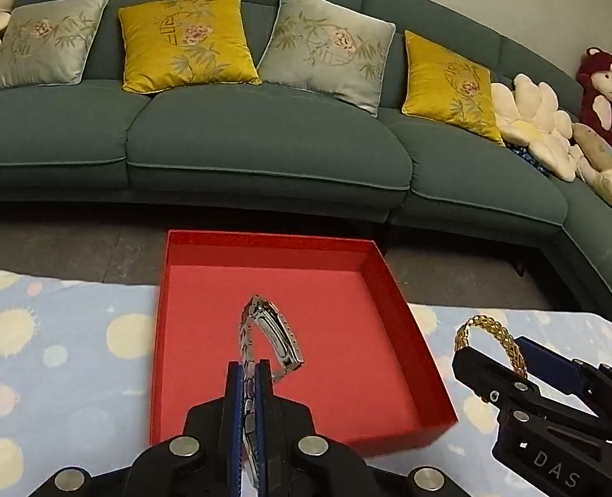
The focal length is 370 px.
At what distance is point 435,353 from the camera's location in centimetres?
38.1

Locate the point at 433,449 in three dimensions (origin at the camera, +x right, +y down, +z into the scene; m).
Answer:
(0.123, 0.178, 0.288)

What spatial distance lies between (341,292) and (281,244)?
0.290 ft

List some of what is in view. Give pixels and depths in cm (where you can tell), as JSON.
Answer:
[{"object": "bangle", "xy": [497, 334]}, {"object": "red box", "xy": [370, 264], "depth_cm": 43.6}, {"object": "silver watch", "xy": [272, 335]}]

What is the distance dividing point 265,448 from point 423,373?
274 mm

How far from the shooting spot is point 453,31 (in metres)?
1.295

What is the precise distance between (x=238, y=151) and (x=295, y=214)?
18.81 inches

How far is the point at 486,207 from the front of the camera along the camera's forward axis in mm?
971

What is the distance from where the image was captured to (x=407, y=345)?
0.349m

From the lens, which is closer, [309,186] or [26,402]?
[26,402]

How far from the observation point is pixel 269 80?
1112mm

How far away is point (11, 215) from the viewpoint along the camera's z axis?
0.937 meters

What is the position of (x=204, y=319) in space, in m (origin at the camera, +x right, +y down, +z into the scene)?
(-0.099, 0.069, 0.348)

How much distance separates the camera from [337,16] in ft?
3.505

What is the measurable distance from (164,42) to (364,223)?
0.821 m

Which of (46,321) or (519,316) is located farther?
(519,316)

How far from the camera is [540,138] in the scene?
49.47 inches

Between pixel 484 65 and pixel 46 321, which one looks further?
pixel 484 65
